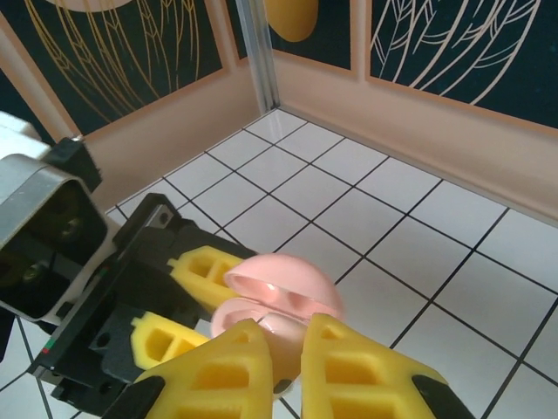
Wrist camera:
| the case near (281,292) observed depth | 12.7 cm. |
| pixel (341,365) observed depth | 7.0 cm. |
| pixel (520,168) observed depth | 47.7 cm. |
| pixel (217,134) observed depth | 75.1 cm. |
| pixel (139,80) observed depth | 62.4 cm. |
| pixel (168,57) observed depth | 63.9 cm. |
